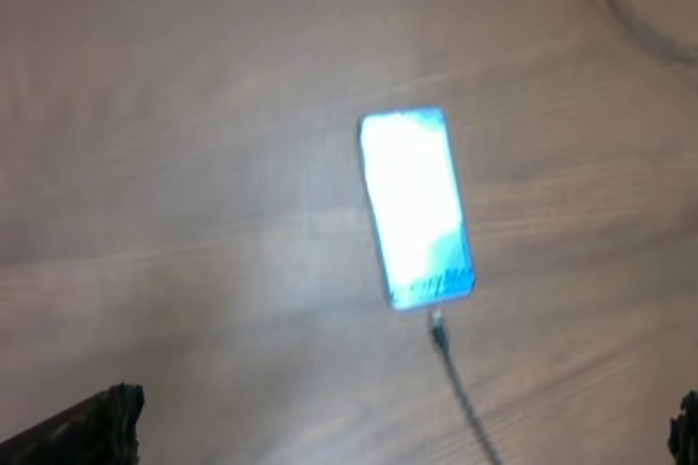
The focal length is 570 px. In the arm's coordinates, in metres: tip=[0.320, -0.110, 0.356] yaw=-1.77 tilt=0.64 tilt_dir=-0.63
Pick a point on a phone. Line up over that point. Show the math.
Phone: pixel (404, 136)
Spot straight below the gripper: (274, 319)
Error right in the picture ~ 0.102 m
Error up in the picture ~ 0.153 m
Picture right, in the arm's axes = (cos(yaw), sin(yaw)) = (cos(-1.77), sin(-1.77)) = (-0.198, -0.980)
Picture up, in the arm's axes = (-sin(yaw), cos(yaw)) = (0.980, -0.198)
Move = error right * picture right + error up * picture up = 0.102 * (-0.198, -0.980) + 0.153 * (0.980, -0.198) = (0.130, -0.130) m
Target = tip + move = (0.320, -0.110) + (0.130, -0.130) = (0.450, -0.240) m
Distance to move = sqrt(0.130**2 + (-0.130)**2) = 0.184 m
Lined up already (within 0.02 m)? 0.184 >= 0.02, so no
